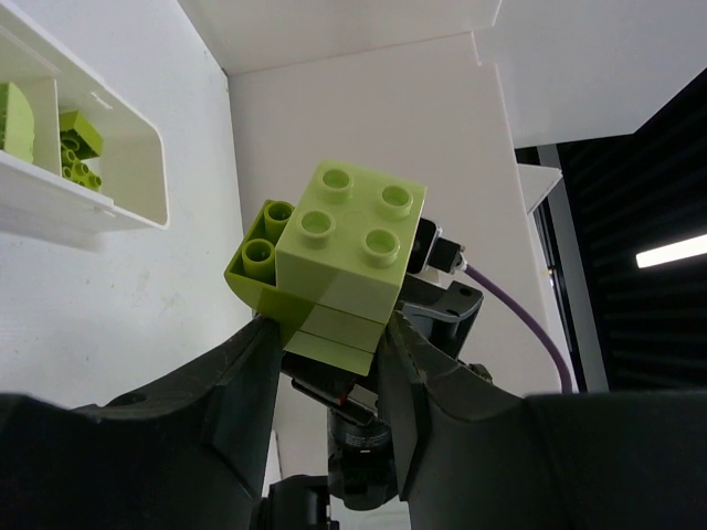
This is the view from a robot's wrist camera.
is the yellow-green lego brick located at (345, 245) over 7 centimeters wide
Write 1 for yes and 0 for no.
0
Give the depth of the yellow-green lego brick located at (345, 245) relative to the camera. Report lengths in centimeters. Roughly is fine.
11 centimeters
